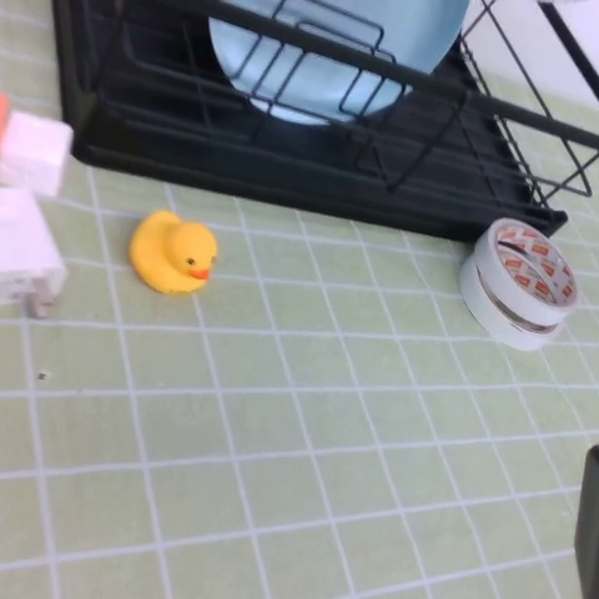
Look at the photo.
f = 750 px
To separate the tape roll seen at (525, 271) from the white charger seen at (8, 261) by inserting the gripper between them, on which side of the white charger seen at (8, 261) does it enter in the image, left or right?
right
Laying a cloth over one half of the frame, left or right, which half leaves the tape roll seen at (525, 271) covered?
right
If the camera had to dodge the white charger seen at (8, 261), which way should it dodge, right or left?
right
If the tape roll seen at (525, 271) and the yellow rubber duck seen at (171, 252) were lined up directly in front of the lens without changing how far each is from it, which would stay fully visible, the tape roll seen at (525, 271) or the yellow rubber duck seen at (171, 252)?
the yellow rubber duck
